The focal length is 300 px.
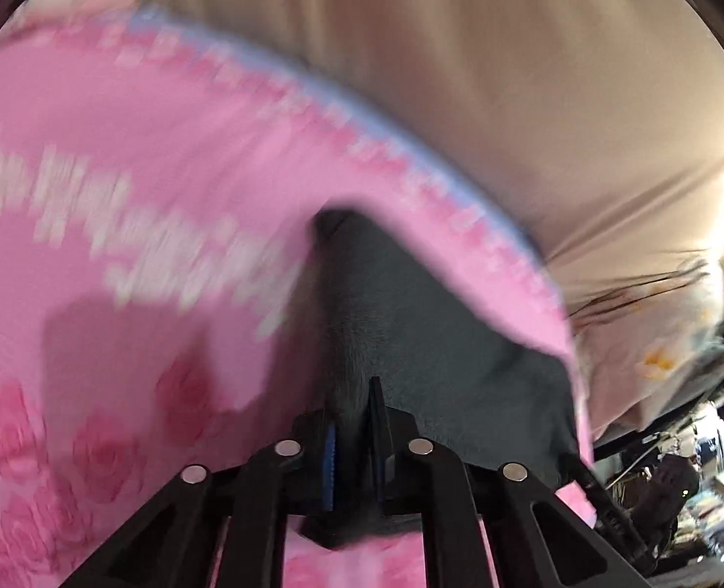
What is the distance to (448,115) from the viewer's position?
1.337ft

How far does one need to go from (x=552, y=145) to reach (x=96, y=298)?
59.1cm

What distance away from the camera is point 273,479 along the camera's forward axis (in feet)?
0.198

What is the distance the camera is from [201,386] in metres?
0.138

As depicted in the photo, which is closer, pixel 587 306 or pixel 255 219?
pixel 255 219

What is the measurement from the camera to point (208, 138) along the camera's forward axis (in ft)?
0.740

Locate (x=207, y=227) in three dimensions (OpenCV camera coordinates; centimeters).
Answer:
(-10.4, -4.7, 18.4)

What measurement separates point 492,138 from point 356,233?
35.3cm

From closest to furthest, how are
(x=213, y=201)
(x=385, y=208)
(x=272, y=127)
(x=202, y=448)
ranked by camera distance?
(x=202, y=448)
(x=213, y=201)
(x=272, y=127)
(x=385, y=208)

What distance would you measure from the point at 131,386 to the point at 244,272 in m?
0.101

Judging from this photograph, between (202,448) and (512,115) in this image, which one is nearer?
(202,448)

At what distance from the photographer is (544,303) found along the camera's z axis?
0.624m

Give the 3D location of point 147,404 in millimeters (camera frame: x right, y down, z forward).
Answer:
(-105, 53, 115)

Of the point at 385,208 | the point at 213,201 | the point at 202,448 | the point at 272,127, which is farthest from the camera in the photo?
the point at 385,208

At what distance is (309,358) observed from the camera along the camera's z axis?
0.189 metres

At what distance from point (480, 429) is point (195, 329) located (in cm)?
21.6

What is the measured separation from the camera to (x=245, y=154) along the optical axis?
0.802ft

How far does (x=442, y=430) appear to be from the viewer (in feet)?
0.629

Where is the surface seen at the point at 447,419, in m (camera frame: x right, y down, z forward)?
(0.062, 0.089, 0.199)

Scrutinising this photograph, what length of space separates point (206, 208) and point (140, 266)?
68 mm

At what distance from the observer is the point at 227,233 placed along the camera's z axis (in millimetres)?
193

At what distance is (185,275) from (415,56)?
1.334 ft
